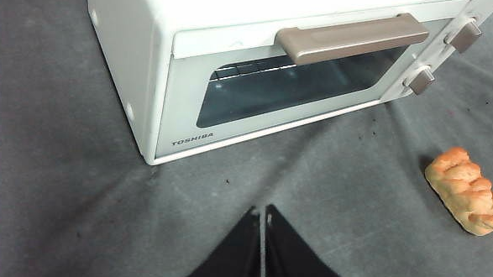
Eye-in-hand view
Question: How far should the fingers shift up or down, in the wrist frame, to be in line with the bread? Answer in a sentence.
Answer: In the eye-in-hand camera, the up/down gap between the gripper's aim and the bread is 165 mm down.

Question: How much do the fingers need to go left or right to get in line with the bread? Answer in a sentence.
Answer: Measured sideways from the fingers, the position of the bread is 241 mm to the right.

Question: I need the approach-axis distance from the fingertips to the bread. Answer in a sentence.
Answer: The bread lies ahead of the gripper tips, along the gripper axis, by 256 mm.

